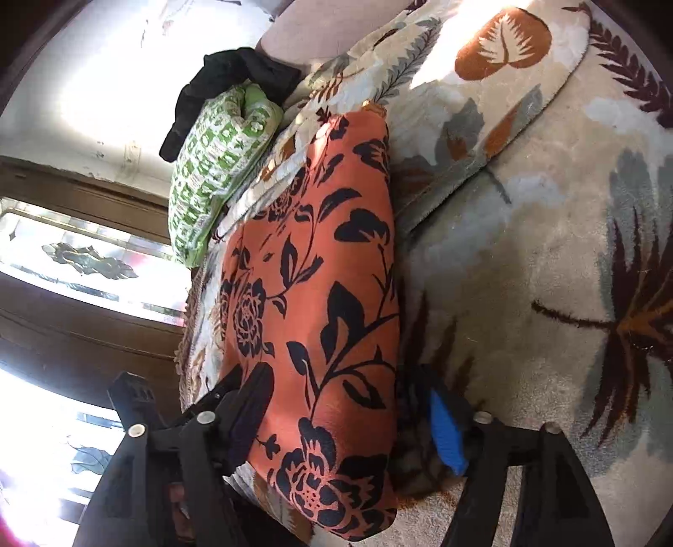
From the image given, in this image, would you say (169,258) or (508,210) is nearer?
(508,210)

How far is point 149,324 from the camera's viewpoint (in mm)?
857

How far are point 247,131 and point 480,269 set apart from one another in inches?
18.14

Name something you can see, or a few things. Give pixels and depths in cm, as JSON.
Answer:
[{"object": "cloth", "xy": [320, 303], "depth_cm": 12.0}, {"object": "blanket", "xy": [547, 253], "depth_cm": 9.9}]

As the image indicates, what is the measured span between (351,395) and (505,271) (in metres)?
0.100

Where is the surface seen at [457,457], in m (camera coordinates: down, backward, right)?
(0.052, -0.065, 0.037)

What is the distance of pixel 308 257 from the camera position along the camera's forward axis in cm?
14.5

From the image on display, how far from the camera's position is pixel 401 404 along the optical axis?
14.0cm

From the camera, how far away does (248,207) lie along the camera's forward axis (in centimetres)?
44.8

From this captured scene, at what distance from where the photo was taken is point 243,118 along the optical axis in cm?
38.9

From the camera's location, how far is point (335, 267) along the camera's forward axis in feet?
0.402

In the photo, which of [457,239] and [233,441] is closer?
[233,441]

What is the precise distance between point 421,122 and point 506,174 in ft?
0.347

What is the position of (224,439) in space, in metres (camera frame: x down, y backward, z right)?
(0.047, -0.069, -0.038)

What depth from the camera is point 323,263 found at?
12.8 centimetres

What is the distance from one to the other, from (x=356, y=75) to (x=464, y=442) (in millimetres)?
439

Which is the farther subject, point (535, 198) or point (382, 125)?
point (382, 125)

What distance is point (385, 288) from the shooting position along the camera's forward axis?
123 mm
